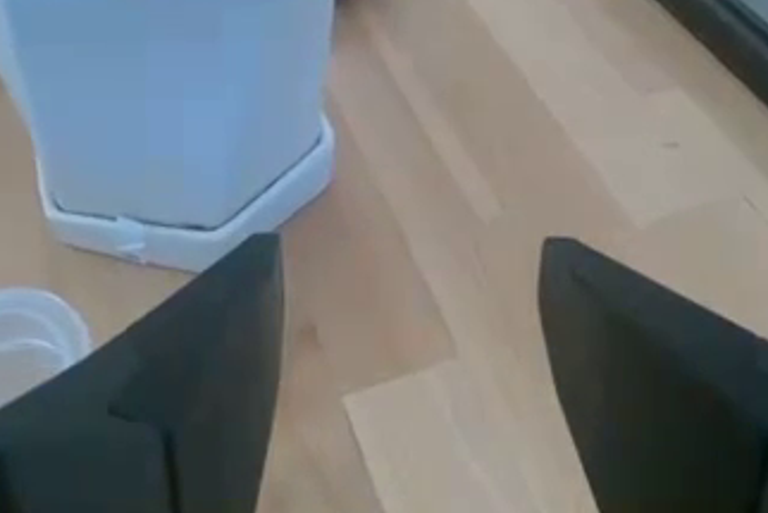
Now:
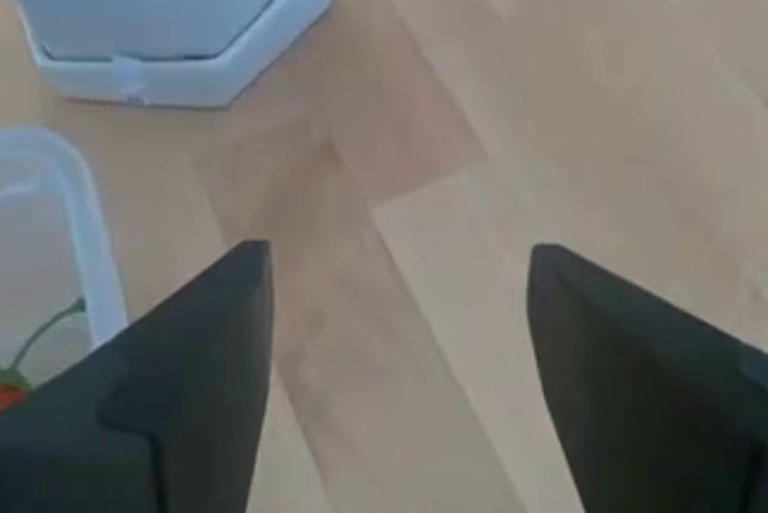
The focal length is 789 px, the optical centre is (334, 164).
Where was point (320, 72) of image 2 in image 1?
[310, 253]
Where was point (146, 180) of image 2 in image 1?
hidden
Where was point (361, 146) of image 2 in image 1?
[341, 331]
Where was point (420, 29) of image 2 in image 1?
[408, 223]
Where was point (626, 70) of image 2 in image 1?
hidden
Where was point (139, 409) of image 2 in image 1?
on the gripper
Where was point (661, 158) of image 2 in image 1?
hidden
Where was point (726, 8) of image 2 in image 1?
[689, 240]
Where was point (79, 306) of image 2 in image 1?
hidden
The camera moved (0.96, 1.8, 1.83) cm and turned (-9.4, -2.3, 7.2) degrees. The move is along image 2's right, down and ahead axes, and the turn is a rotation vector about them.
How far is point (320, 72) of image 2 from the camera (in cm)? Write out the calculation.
Match in image 1: (310, 253)
Lens distortion: small
With the camera's turn undone = (310, 253) rotated by (9.4, 2.3, -7.2) degrees = (345, 124)
Disparity in y = 124 − 72 = 52 px
Pixels from centre = 124 − 164 = -40 px
Depth = (focal length × move down − pixels from centre × move ahead) ÷ disparity = (789 × 1.8 − (-40) × 1.83) ÷ 52 = (1420.2 − (-73.2)) ÷ 52 = 1493.4 ÷ 52 = 28.7 cm
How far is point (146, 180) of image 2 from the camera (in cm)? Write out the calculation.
Match in image 1: hidden, so can't triangulate
Depth ≈ 27.8 cm
